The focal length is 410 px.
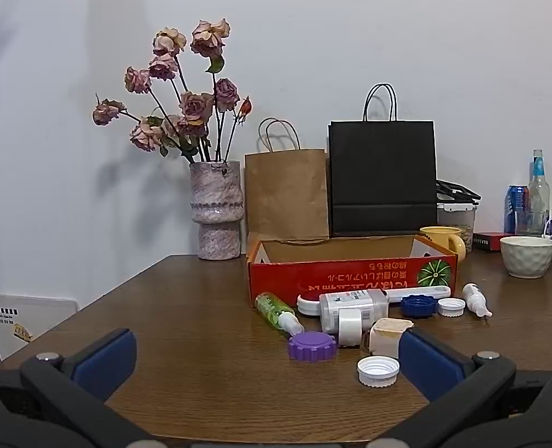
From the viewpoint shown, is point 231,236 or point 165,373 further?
point 231,236

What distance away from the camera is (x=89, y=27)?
1054 millimetres

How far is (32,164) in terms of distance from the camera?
112.0 cm

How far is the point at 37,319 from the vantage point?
117.1 cm

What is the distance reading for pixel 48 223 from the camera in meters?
1.137

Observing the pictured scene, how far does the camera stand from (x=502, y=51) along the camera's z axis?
3.154 feet

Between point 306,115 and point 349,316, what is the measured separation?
0.699 m

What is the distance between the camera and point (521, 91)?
969mm

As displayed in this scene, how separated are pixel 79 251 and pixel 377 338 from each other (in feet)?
3.287

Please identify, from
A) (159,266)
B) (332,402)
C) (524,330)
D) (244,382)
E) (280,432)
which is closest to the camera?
(280,432)

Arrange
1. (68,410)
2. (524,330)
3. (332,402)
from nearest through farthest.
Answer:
(68,410) → (332,402) → (524,330)

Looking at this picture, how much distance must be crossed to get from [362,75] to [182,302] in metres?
0.732

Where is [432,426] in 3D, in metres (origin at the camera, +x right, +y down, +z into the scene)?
(0.029, 0.037, 0.066)

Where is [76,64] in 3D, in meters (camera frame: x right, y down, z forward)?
(-0.598, -0.482, 1.071)

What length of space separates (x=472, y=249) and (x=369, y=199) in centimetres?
30.9

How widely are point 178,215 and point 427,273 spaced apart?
711 mm

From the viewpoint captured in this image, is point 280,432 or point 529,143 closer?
point 280,432

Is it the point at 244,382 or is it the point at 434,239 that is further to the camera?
the point at 434,239

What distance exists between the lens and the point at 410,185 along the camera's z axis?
3.024ft

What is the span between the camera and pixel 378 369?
36.6 cm

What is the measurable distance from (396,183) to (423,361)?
33.47 inches

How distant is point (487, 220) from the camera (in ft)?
3.362

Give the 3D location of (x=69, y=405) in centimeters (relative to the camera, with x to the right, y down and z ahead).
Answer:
(-4.1, 3.7, 7.0)
